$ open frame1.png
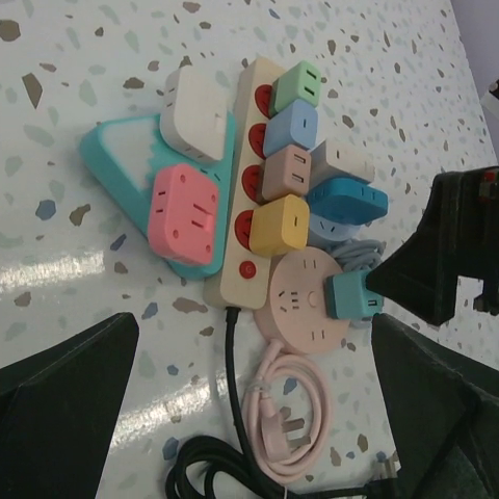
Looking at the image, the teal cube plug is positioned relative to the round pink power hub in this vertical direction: up.
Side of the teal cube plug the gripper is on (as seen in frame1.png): left
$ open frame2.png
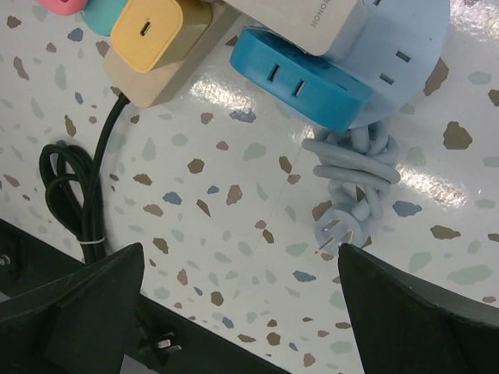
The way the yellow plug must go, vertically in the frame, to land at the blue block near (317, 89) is down.
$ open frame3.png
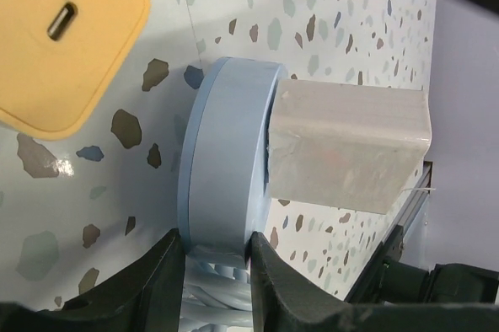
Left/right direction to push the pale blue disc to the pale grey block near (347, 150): right.
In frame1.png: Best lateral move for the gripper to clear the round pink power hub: left.
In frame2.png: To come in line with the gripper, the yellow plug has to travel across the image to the right.
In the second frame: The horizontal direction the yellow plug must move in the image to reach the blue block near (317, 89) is right.
